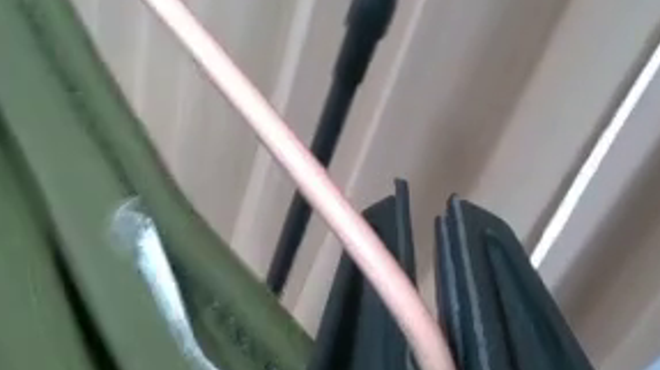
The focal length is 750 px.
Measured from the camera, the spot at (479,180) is 31.6 inches away.
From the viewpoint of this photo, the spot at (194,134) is 49.0 inches away.
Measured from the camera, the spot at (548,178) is 26.8 inches away.
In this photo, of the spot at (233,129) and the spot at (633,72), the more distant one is the spot at (233,129).
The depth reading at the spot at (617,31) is 23.4 inches.
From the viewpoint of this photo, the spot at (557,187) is 26.3 inches away.
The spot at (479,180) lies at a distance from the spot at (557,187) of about 5.6 inches.
